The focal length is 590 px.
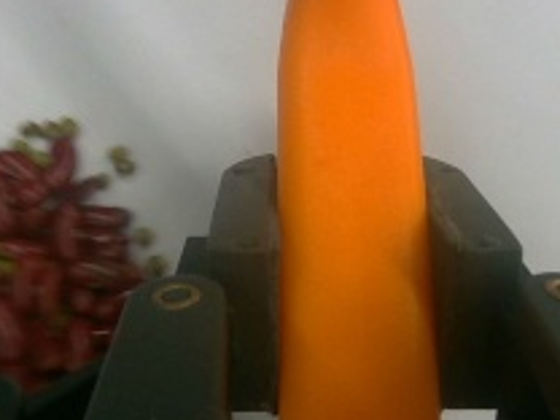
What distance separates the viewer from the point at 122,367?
0.200ft

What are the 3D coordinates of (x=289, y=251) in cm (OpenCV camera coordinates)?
(0.1, 0.6, 8.1)

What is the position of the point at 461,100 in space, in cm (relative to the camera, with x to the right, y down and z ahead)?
(6.4, -3.8, 20.2)

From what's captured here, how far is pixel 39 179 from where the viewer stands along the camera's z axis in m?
0.153

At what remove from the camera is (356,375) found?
0.253 ft

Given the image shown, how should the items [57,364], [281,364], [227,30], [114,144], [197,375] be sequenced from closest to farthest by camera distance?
[197,375] < [281,364] < [57,364] < [114,144] < [227,30]

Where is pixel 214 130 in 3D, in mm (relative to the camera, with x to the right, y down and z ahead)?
(-19, -23, 173)

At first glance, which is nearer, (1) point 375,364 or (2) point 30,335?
(1) point 375,364

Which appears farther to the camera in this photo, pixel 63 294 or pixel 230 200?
pixel 63 294

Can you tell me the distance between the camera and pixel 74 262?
0.480ft

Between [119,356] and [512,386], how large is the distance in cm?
4.9

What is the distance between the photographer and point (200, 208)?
0.165 meters

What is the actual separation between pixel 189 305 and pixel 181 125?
107 mm

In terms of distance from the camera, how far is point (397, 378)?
7.7 centimetres

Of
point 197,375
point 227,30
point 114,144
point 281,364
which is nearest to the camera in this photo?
point 197,375

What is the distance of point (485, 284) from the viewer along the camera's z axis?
0.246 ft

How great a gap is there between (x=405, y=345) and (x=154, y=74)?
0.124m

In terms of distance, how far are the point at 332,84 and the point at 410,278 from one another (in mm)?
28

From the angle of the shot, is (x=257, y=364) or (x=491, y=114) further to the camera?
(x=491, y=114)

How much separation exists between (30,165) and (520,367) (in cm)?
12.9

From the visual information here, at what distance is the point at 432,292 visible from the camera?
0.265 ft

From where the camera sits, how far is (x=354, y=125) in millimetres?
79

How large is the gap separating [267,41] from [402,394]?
0.447 feet
